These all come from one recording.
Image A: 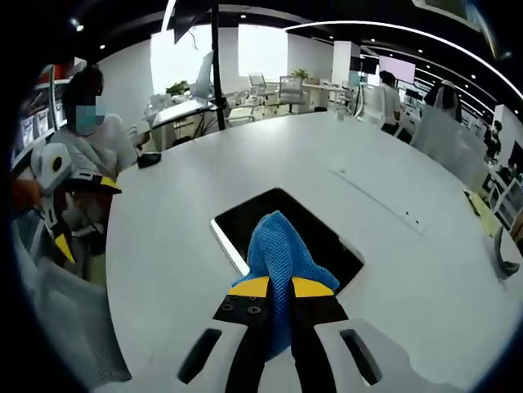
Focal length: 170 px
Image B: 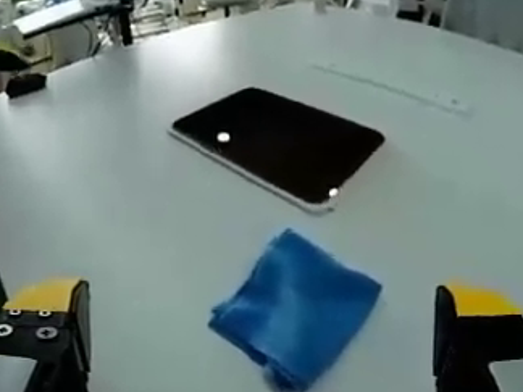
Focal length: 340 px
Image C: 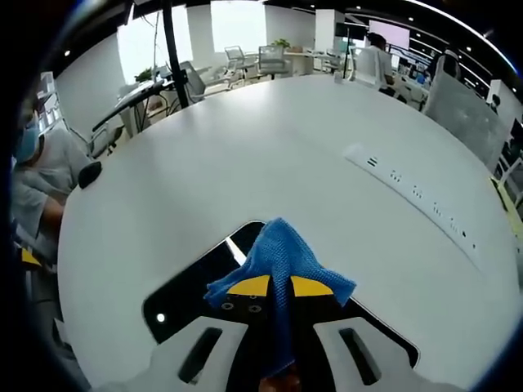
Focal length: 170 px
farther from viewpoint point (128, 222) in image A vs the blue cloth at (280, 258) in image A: point (128, 222) in image A
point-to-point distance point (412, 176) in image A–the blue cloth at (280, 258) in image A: 57.8 cm
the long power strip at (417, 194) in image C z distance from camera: 18.4 cm
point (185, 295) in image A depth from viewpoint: 20.1 cm
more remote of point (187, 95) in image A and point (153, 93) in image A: point (153, 93) in image A
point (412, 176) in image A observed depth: 43.3 cm
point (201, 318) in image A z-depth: 17.9 cm
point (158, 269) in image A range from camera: 22.6 cm
